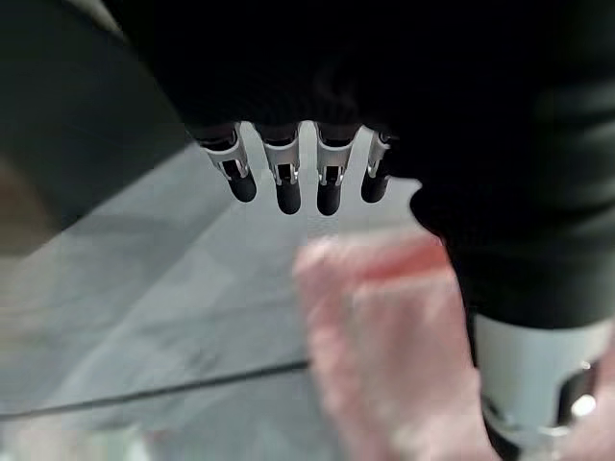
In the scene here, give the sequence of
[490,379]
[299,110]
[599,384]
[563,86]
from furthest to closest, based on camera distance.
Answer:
[599,384], [490,379], [299,110], [563,86]

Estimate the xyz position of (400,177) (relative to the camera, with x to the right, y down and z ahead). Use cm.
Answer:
(2.0, -1.7, 7.1)

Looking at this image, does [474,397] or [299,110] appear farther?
[474,397]

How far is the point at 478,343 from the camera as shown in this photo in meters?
0.085

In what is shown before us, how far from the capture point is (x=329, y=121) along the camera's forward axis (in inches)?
2.59

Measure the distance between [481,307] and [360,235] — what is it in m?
0.172

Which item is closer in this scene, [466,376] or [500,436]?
[500,436]

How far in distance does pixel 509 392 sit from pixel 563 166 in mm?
66

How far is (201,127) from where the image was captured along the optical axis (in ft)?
0.270

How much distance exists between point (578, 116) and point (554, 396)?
7.1 cm

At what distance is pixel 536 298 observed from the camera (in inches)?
2.64

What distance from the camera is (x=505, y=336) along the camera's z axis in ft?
0.249

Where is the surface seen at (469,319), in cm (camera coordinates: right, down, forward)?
(4.4, 2.0, 8.6)

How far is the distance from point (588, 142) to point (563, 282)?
2.9 cm

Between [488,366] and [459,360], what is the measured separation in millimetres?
145

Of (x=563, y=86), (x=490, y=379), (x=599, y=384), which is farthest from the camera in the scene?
(x=599, y=384)

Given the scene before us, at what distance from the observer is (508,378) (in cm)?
8.3

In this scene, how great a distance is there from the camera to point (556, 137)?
0.048 metres

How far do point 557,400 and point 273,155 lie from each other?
0.128 m

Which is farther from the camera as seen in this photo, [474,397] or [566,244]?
[474,397]

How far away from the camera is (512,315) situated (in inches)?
2.87

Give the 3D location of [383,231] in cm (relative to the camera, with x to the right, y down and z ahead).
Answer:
(5.5, -1.3, 24.1)

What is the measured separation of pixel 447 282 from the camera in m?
0.219
